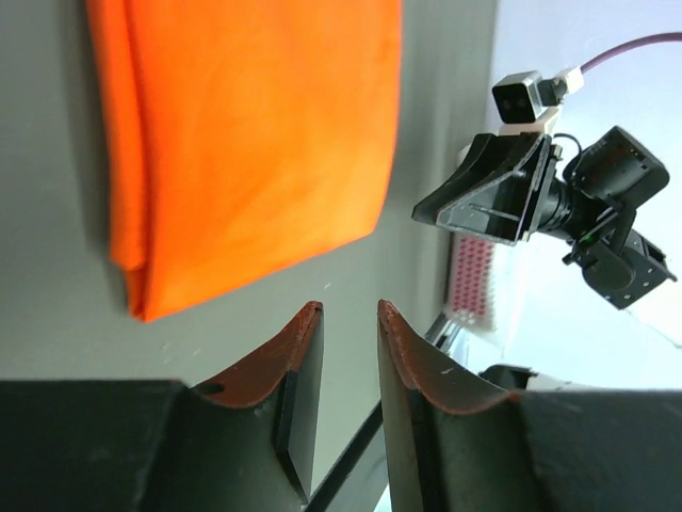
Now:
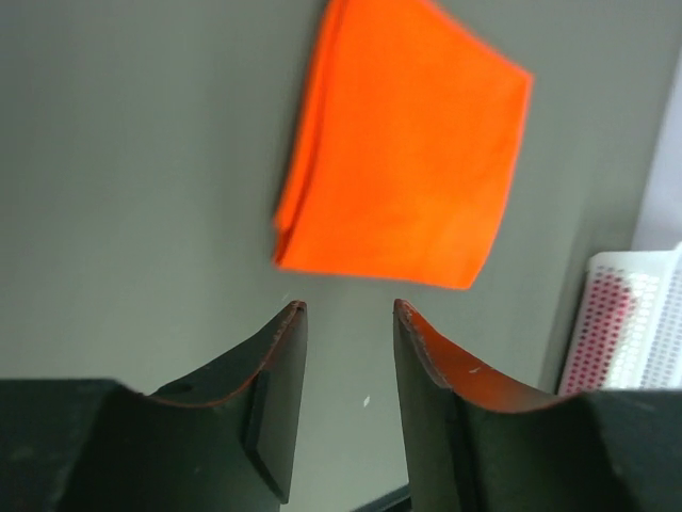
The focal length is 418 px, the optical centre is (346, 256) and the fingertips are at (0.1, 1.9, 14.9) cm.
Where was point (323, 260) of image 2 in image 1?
[209, 285]
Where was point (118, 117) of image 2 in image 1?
out of view
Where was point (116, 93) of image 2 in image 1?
out of view
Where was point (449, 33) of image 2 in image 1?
out of view
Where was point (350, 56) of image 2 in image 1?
out of view
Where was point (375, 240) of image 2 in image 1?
[273, 229]
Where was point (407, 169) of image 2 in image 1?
[294, 115]
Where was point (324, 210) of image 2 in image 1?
[191, 218]
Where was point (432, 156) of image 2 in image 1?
[319, 87]
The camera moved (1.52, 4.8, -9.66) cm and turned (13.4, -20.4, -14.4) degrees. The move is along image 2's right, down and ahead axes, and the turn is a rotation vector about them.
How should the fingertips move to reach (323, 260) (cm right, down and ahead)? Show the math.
Same point in image 1: (209, 285)
Lens distortion: small
Without the rotation = (209, 285) rotated by (-13.4, 20.4, 14.4) degrees = (344, 366)
Shift in y = 366 − 260 = 106 px
Pixels from centre = 366 − 256 = 110 px
Depth = (focal length × move down − pixels from centre × move ahead) / shift = (418 × 4.8 − 110 × (-9.66)) / 106 = (2006.4 − (-1062.6)) / 106 = 3069 / 106 = 29.0 cm
Right of the camera = (x − centre x) × depth / focal length = (323 − 346) × 29.0 / 418 = -1.6 cm
Down from the camera = (y − centre y) × depth / focal length = (260 − 256) × 29.0 / 418 = 0.3 cm
Offset = (right, down, depth) − fingertips = (-1.6, 0.3, 29.0) − (0.1, 1.9, 14.9) = (-1.7, -1.6, 14.1) cm
Would the fingertips close on that exact spot? no
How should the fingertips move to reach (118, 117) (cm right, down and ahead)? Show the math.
Same point in image 1: out of view, so can't triangulate
Depth ≈ 21.3 cm
Right of the camera ≈ -11.8 cm
Down from the camera ≈ -7.2 cm
Offset = (right, down, depth) − fingertips = (-11.8, -7.2, 21.3) − (0.1, 1.9, 14.9) = (-11.9, -9.1, 6.4) cm
Would the fingertips close on that exact spot? no
